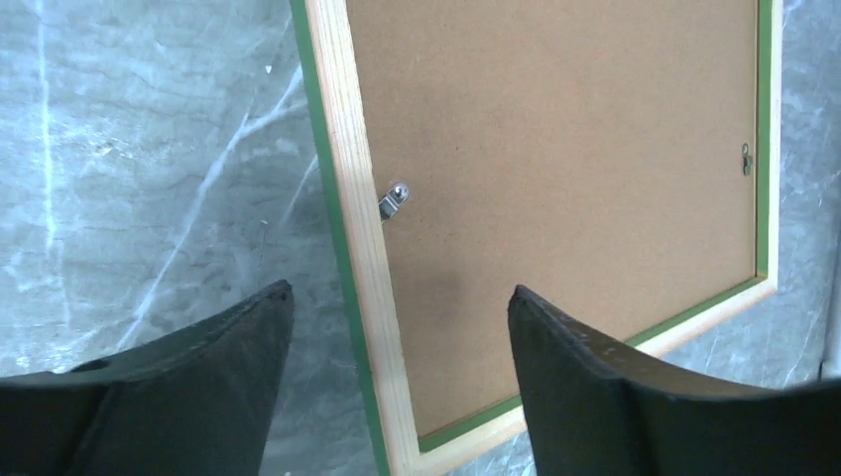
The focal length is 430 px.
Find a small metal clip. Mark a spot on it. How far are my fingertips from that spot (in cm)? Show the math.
Where the fingertips would meet: at (401, 291), depth ≈ 14.9 cm
Small metal clip: at (395, 202), depth ≈ 17.8 cm
Forward = object depth - fingertip depth = 17.8 - 14.9 = 2.9 cm
Right of the fingertips ≈ -0.4 cm
Down from the fingertips ≈ -3.3 cm
Straight-line distance = √(forward² + right² + down²) = √(2.9² + (-0.4)² + (-3.3)²) = 4.4 cm
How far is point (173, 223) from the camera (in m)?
0.151
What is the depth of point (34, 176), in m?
0.132
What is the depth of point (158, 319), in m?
0.152
